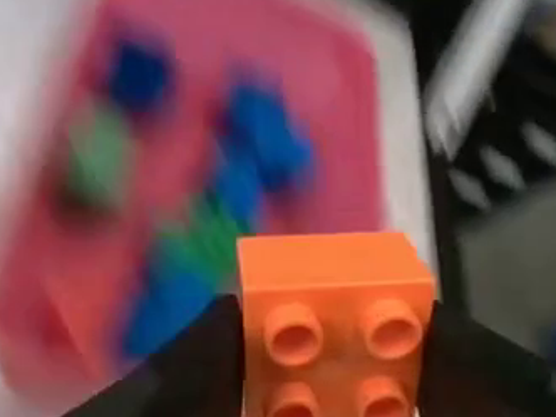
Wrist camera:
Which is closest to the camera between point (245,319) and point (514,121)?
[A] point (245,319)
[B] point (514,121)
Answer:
A
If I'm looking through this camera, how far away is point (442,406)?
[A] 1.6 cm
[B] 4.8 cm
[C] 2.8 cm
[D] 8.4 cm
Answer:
D
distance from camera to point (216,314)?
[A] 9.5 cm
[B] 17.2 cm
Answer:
A
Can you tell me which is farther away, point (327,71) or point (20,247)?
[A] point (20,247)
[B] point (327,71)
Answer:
B
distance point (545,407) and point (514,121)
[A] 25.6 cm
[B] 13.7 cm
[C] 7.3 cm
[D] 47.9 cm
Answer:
D
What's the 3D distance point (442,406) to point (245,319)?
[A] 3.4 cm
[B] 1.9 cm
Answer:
A
